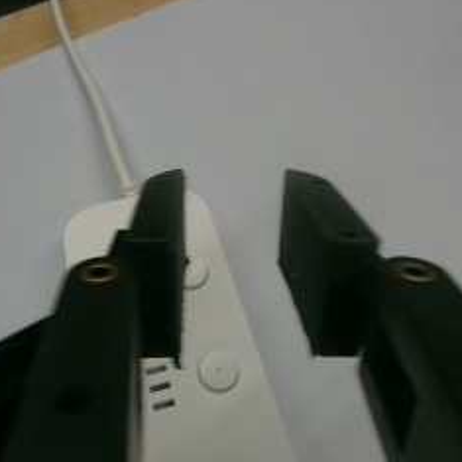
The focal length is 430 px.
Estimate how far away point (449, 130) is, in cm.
27.1
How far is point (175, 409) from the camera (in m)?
0.152
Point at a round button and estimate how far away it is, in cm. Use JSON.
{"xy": [221, 364], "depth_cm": 16.0}
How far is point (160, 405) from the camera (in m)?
0.153
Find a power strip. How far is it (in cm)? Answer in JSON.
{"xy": [211, 421], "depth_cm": 15.1}
